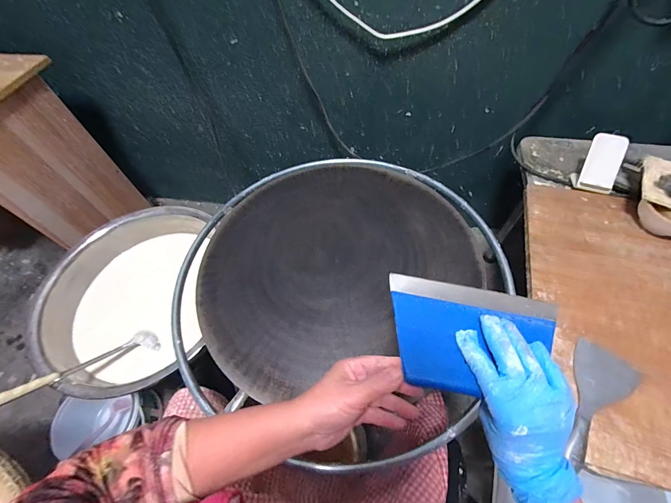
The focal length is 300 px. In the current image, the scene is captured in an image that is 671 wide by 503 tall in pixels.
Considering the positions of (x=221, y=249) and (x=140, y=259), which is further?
(x=140, y=259)

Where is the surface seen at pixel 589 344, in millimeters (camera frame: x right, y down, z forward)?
(443, 161, 529)

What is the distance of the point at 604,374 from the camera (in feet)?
1.649

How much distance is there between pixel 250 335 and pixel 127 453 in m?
0.277

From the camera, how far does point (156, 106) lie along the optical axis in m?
1.043

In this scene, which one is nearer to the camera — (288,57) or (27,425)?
(288,57)

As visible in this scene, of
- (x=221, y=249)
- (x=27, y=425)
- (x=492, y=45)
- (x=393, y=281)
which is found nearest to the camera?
(x=393, y=281)

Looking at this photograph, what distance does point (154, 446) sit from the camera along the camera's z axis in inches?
11.24

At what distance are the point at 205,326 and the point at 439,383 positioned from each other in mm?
448

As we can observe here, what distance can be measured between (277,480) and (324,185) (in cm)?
65.0

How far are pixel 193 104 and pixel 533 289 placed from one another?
44.38 inches

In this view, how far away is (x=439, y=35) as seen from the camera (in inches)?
29.07

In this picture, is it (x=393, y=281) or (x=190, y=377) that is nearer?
(x=393, y=281)

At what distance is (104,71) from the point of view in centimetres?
92.5

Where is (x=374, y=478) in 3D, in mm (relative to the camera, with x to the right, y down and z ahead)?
(69, 401, 536)

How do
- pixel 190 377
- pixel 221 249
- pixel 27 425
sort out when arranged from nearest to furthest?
pixel 190 377
pixel 221 249
pixel 27 425

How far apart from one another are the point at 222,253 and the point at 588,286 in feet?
2.424

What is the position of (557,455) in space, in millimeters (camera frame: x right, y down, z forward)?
(211, 195, 289)

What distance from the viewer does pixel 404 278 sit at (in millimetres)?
376

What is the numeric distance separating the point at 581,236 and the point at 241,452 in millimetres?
747

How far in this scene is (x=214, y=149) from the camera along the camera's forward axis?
1222mm

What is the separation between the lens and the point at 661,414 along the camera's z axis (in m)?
0.474

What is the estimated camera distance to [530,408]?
0.926 feet
